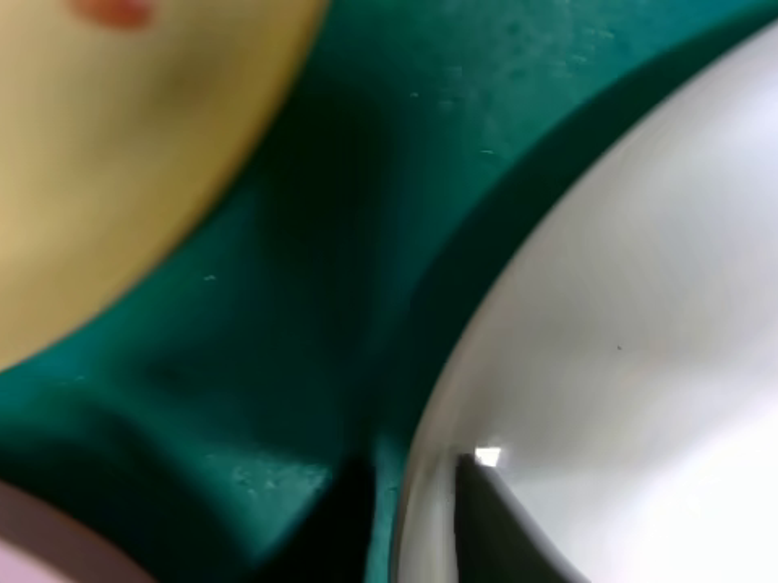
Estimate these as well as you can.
The plate at pixel (80, 123): left or right of the hand? Left.
In the wrist-mounted camera's frame, is an up or a down shift needed to point at the plate at pixel (80, 123)? Up.
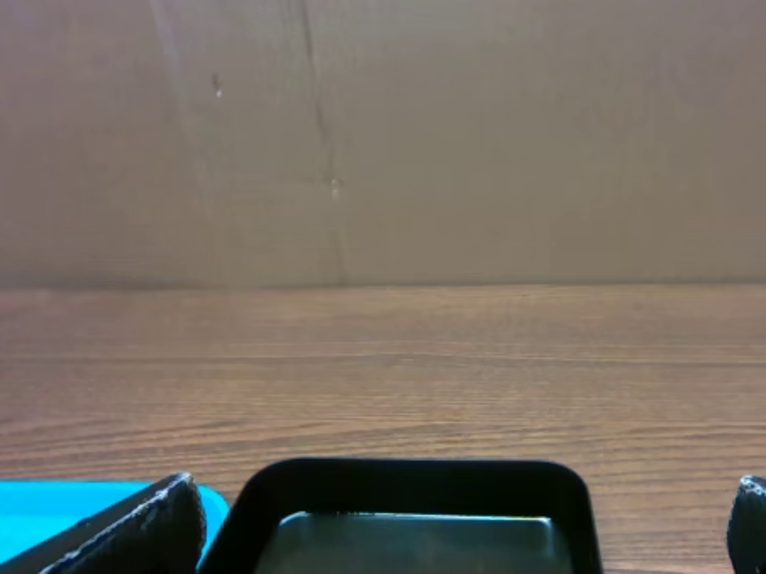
The black tray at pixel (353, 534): left or right of the hand? Left.
In the wrist-mounted camera's frame, is an up or a down shift needed to point at the black tray? Down.
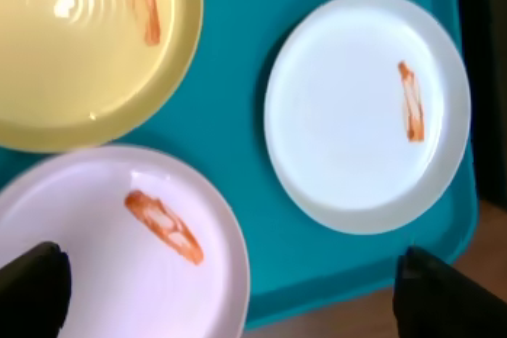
The plate at pixel (366, 97): left or right of the hand? Right.
